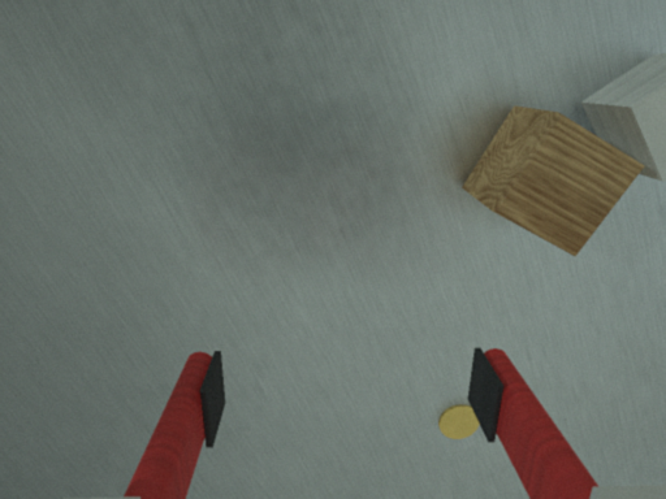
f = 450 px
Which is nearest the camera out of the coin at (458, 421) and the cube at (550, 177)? The cube.
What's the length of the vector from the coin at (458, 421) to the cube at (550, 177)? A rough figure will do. About 145 millimetres.
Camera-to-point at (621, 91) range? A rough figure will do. About 173 millimetres.
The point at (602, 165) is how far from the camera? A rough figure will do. About 159 millimetres.
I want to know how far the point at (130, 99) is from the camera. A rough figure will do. About 182 millimetres.
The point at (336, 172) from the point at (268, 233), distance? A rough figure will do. About 41 millimetres.
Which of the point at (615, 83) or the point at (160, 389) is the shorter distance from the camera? The point at (615, 83).
